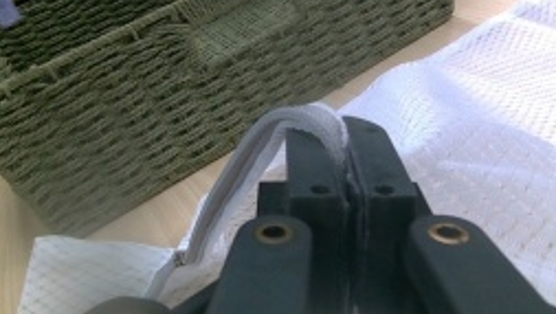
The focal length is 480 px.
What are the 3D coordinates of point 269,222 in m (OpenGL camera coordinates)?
(-0.001, -0.010, -0.074)

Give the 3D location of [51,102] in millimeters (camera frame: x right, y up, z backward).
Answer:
(-141, 35, -299)

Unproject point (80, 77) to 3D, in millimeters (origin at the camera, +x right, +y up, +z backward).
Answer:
(-124, 50, -300)

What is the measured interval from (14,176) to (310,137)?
268mm

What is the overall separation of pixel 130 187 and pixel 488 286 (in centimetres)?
31.7

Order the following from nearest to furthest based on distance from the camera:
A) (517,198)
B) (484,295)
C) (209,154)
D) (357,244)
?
(484,295), (357,244), (517,198), (209,154)

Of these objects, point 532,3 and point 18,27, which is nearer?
point 532,3

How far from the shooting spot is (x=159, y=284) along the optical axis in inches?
11.31

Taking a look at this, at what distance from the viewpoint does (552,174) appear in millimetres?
256

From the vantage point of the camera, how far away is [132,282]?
292mm

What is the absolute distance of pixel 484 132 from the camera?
11.48 inches

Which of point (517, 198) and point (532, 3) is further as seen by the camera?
point (532, 3)

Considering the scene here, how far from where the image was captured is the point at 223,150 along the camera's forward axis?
367 millimetres

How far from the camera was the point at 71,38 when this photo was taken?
1.696 feet

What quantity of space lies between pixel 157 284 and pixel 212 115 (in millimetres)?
126

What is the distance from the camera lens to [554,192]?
24.6 centimetres

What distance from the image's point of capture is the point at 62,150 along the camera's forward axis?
0.32 m

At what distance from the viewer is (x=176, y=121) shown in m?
0.34

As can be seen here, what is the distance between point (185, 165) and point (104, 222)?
0.07 metres

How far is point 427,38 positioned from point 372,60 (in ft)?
0.18

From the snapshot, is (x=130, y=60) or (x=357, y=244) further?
(x=130, y=60)

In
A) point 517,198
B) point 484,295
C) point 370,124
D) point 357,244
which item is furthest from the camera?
point 517,198

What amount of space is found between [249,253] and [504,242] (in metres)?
0.20
